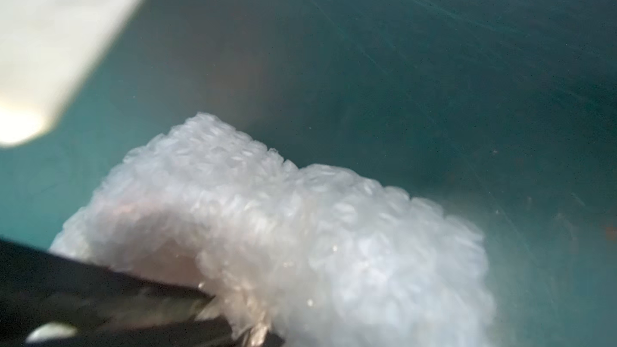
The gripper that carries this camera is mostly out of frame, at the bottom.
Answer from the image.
**Question:** How far would the fingers have to move in a straight line to touch the bubble wrap seen at (367, 332), in cm?
**Answer:** Close to 2.8 cm.

